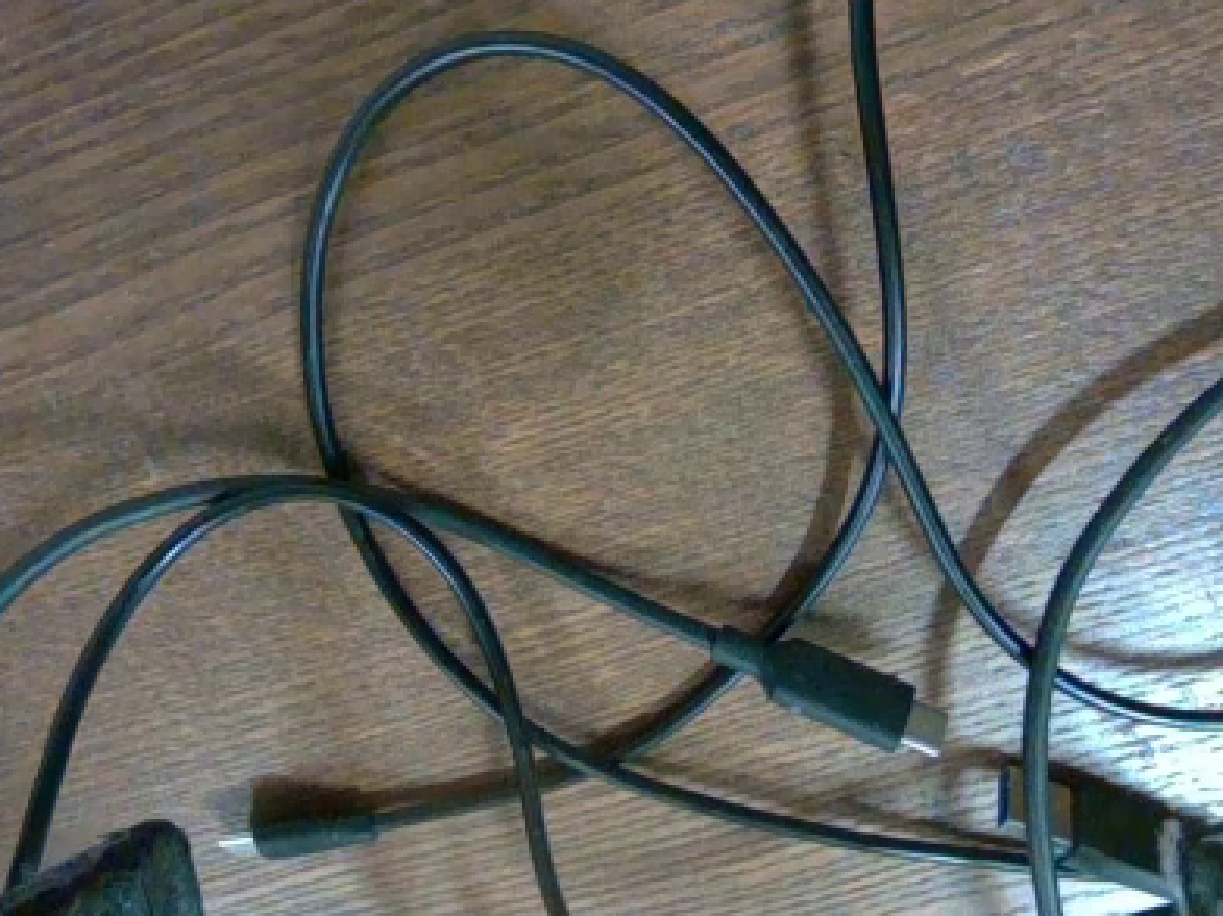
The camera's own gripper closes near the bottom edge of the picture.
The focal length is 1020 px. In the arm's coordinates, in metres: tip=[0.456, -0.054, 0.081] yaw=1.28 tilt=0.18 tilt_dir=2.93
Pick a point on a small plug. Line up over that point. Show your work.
Small plug: at (824, 686)
Going straight down, the gripper lands at: (704, 589)
Gap right in the image ≈ 0.020 m
Gap up in the image ≈ -0.014 m
Image right, in the arm's axes = (cos(yaw), sin(yaw)) = (cos(1.28), sin(1.28)) = (0.287, 0.958)
Image up, in the arm's axes = (-sin(yaw), cos(yaw)) = (-0.958, 0.287)
Move = gap right · image right + gap up · image up = 0.020 · (0.287, 0.958) + (-0.014) · (-0.958, 0.287) = (0.019, 0.015) m
Goal = tip + move = (0.456, -0.054) + (0.019, 0.015) = (0.475, -0.039) m
Length of the move = √(0.019² + 0.015²) = 0.024 m
Lined up before the move (within 0.02 m)? 0.024 ≥ 0.02, so no
